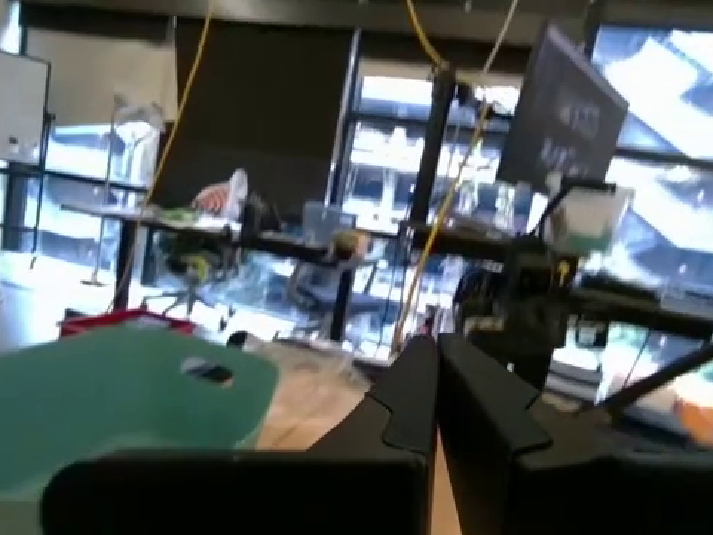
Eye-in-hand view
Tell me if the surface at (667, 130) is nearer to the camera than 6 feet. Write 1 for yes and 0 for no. 0
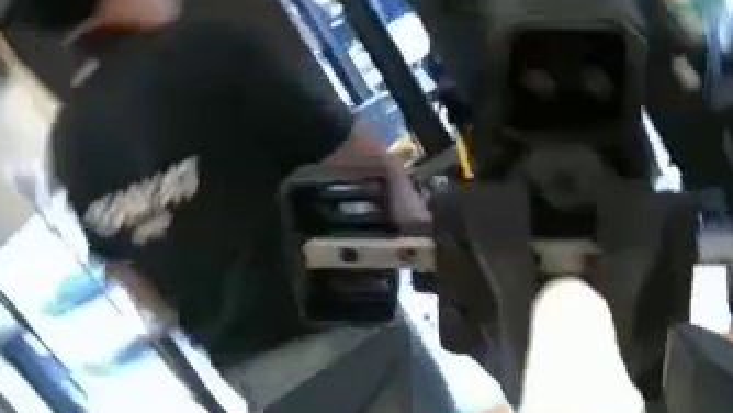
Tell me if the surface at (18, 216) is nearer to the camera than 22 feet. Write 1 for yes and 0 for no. 1
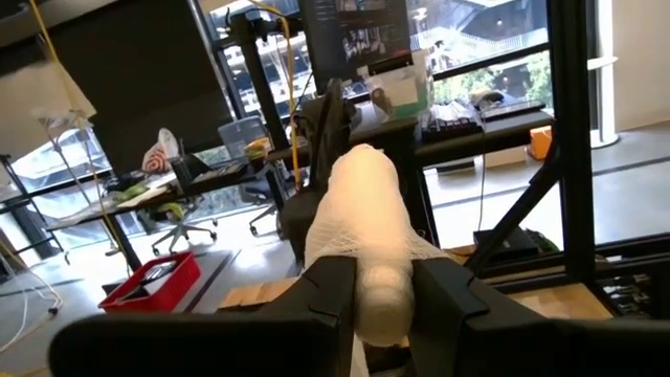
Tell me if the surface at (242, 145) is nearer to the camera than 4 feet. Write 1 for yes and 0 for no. 0
